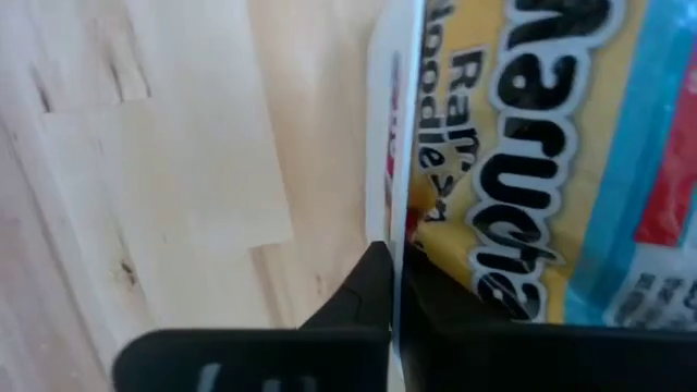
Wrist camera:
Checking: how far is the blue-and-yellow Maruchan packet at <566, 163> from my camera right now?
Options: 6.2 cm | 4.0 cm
6.2 cm
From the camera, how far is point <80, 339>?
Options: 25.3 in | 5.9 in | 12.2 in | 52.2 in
5.9 in
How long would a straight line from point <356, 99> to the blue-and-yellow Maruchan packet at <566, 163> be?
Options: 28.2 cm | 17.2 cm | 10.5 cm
10.5 cm
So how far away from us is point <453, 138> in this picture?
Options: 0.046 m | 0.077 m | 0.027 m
0.077 m
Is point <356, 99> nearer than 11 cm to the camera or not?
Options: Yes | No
No
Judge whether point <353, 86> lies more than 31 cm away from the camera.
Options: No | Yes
No
